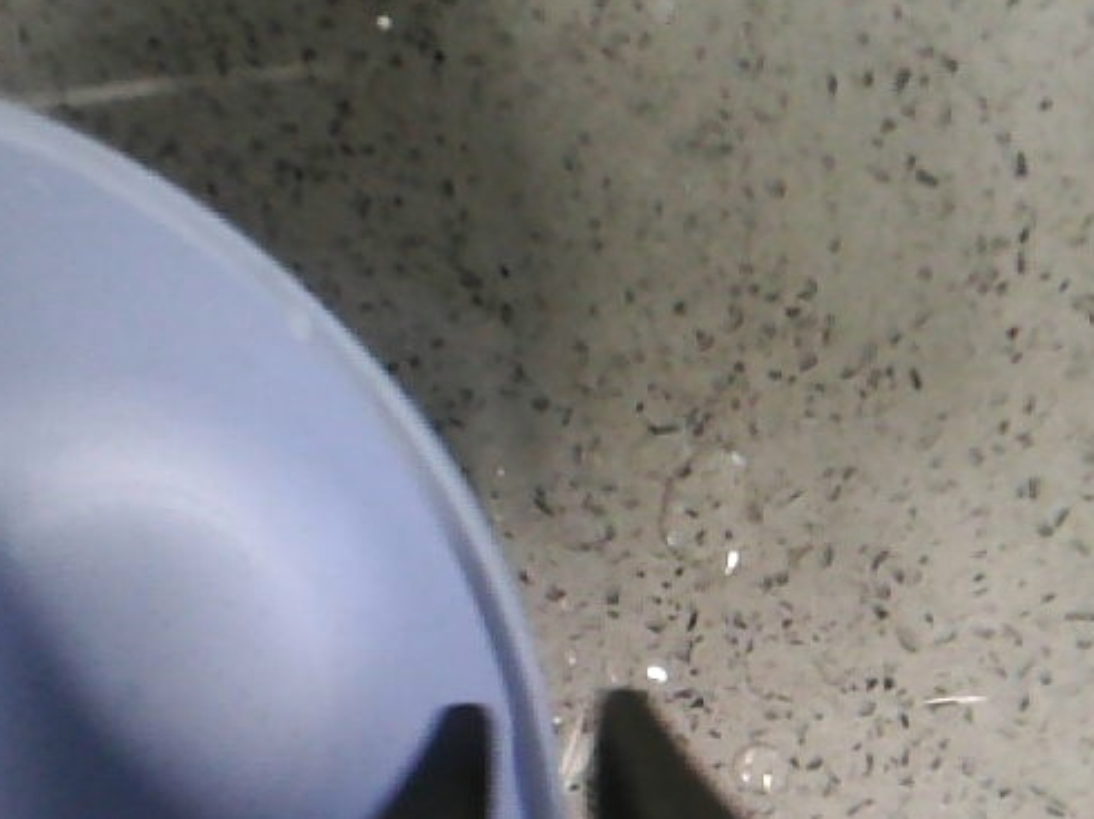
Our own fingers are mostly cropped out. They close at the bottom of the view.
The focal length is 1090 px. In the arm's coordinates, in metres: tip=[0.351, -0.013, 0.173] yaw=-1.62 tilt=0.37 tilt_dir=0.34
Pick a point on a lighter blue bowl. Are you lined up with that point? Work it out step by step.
Lighter blue bowl: pixel (97, 599)
Going straight down, the gripper lands at: (555, 780)
Error right in the image ≈ -0.077 m
Error up in the image ≈ 0.015 m
Image right, in the arm's axes = (cos(yaw), sin(yaw)) = (cos(-1.62), sin(-1.62)) = (-0.049, -0.999)
Image up, in the arm's axes = (-sin(yaw), cos(yaw)) = (0.999, -0.049)
Move = error right × image right + error up × image up = -0.077 × (-0.049, -0.999) + 0.015 × (0.999, -0.049) = (0.019, 0.076) m
Target = tip + move = (0.351, -0.013) + (0.019, 0.076) = (0.370, 0.063) m
Distance to move = √(0.019² + 0.076²) = 0.078 m
Lined up (within 0.02 m)? 0.078 ≥ 0.02, so no
